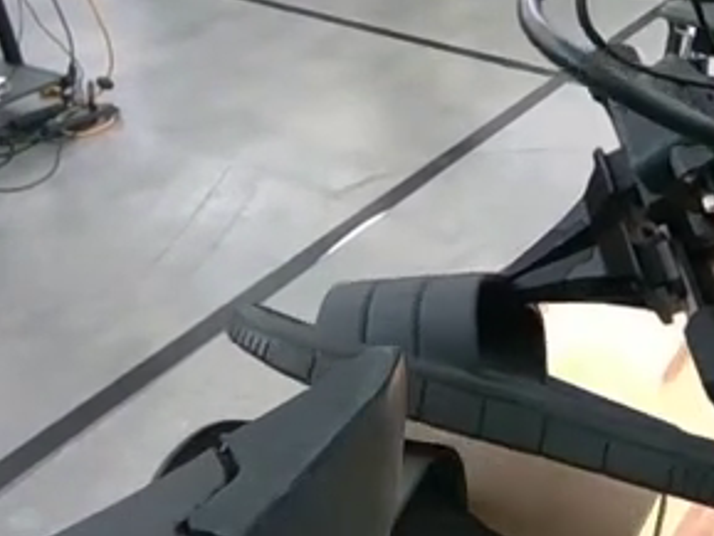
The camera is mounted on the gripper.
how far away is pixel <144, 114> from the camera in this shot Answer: approx. 316.7 centimetres
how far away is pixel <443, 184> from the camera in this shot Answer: approx. 254.5 centimetres
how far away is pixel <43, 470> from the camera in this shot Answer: approx. 181.2 centimetres
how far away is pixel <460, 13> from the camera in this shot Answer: approx. 376.3 centimetres
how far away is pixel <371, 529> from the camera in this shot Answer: approx. 9.0 centimetres
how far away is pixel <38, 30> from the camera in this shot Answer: approx. 358.2 centimetres
